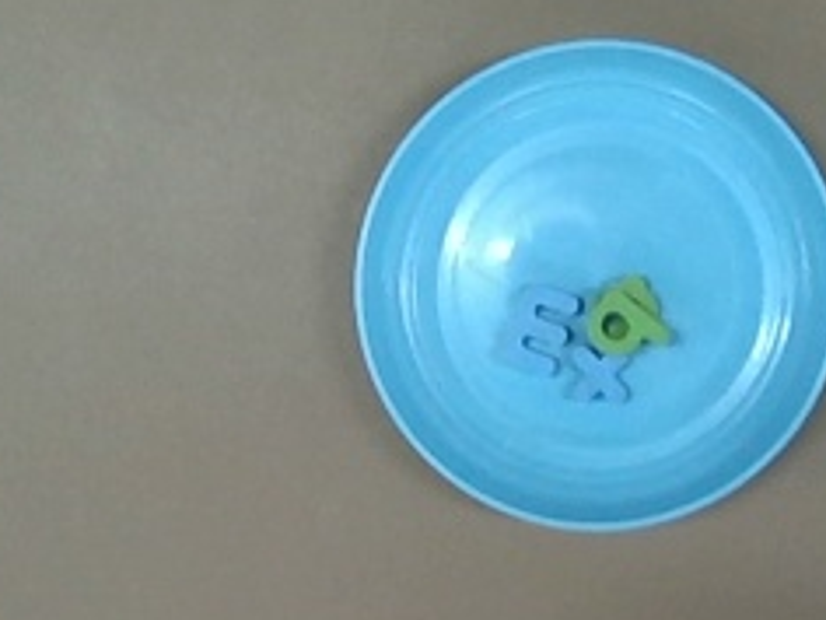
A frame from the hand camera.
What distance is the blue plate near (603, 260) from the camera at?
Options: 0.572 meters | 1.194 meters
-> 0.572 meters
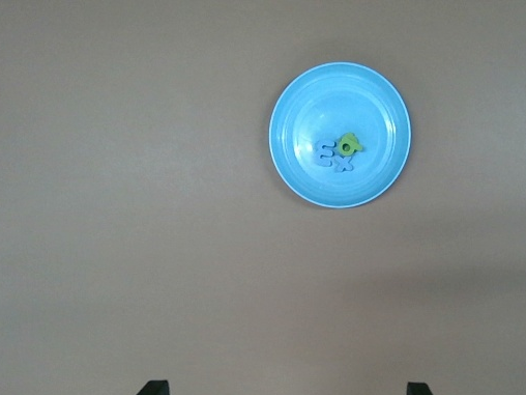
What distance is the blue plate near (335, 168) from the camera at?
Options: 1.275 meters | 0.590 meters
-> 0.590 meters
